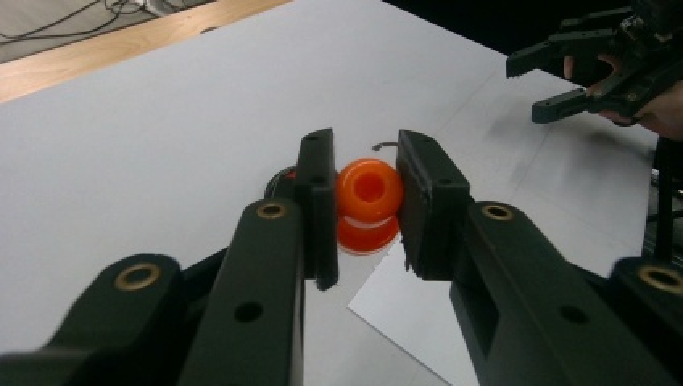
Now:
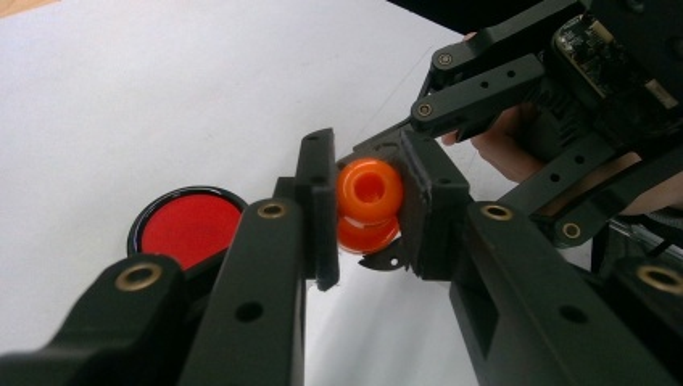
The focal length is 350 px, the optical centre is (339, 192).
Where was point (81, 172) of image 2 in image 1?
[228, 150]
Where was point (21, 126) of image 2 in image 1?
[188, 117]
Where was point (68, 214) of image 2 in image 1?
[222, 177]
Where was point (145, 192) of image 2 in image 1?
[271, 167]
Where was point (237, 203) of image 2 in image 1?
hidden
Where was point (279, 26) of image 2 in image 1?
[365, 53]
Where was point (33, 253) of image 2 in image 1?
[202, 199]
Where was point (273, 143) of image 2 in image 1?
[362, 141]
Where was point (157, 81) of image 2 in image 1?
[274, 91]
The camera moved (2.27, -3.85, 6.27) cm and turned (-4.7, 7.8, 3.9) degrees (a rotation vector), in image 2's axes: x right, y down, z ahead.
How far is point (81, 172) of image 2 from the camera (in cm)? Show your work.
Match in image 1: (228, 150)
Lens distortion: small
With the camera's turn undone = (228, 150) rotated by (4.7, -7.8, -3.9) degrees = (167, 127)
Disparity in x = 167 - 81 = 86 px
Pixels from centre = 167 - 339 = -172 px
Depth = (focal length * move right - pixels from centre * move ahead) / disparity = (350 * 2.27 - (-172) * 6.27) / 86 = (794.5 - (-1078.44)) / 86 = 1872.94 / 86 = 21.8 cm
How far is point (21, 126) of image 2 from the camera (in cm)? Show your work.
Match in image 1: (188, 117)
Lens distortion: small
With the camera's turn undone = (188, 117) rotated by (4.7, -7.8, -3.9) degrees = (117, 93)
Disparity in x = 117 - 21 = 96 px
Pixels from centre = 117 - 339 = -222 px
Depth = (focal length * move right - pixels from centre * move ahead) / disparity = (350 * 2.27 - (-222) * 6.27) / 96 = (794.5 - (-1391.94)) / 96 = 2186.44 / 96 = 22.8 cm
